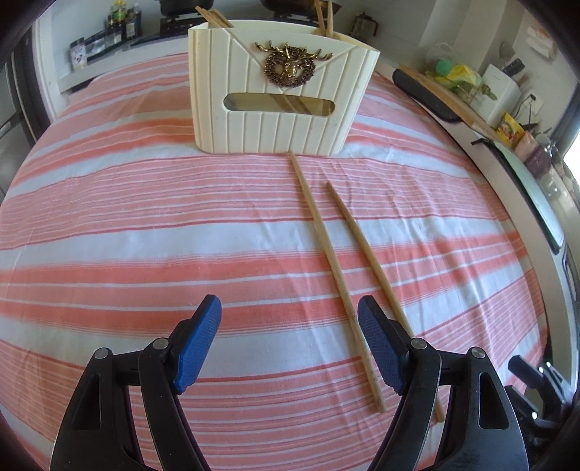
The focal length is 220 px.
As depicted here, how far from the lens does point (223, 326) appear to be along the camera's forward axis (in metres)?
0.124

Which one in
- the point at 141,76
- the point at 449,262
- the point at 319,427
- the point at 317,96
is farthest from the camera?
the point at 141,76

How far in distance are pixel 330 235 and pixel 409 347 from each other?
0.372ft

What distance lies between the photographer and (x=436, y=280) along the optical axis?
0.169 metres

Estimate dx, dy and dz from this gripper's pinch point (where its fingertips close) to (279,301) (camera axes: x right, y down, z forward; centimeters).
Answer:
(-0.5, 0.5, 0.8)

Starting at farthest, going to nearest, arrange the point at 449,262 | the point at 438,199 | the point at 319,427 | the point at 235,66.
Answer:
1. the point at 438,199
2. the point at 449,262
3. the point at 235,66
4. the point at 319,427

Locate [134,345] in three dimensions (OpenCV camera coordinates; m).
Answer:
(-0.097, 0.066, 0.105)

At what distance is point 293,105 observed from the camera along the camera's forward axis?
165 millimetres

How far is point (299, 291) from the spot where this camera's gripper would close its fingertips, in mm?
16

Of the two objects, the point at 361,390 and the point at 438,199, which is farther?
the point at 438,199

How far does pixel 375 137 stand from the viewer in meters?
0.265

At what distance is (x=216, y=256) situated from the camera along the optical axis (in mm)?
147

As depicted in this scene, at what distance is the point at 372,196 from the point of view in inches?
8.07

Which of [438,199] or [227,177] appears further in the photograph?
[438,199]

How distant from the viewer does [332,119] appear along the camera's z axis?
0.594 ft

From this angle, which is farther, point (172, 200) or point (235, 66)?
point (172, 200)

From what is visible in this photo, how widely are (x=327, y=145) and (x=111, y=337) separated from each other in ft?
0.806

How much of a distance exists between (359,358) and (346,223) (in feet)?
0.351

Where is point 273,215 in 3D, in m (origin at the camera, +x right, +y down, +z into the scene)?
(-0.011, -0.019, 0.172)

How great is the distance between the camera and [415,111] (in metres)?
0.397

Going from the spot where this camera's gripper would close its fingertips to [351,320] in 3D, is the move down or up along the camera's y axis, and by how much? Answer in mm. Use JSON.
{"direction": "down", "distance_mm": 19}

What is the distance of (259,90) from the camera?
0.147 m

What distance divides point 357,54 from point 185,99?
9.52 inches

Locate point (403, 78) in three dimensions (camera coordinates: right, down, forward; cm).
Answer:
(31.2, -43.8, 42.7)

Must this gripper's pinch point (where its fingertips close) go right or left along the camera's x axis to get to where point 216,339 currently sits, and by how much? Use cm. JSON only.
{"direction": "left", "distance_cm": 4.3}

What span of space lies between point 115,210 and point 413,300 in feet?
0.848

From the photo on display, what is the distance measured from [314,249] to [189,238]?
3.58 inches
